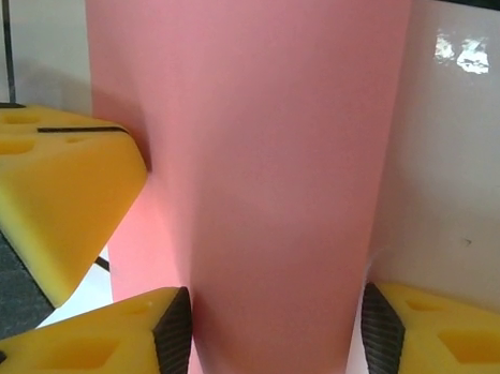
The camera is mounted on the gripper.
Prompt: Robot, how far are your fingertips from the pink sheet at (248,9)? Measure in centimeters. Round it. Return JSON.
Response: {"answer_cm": 6}

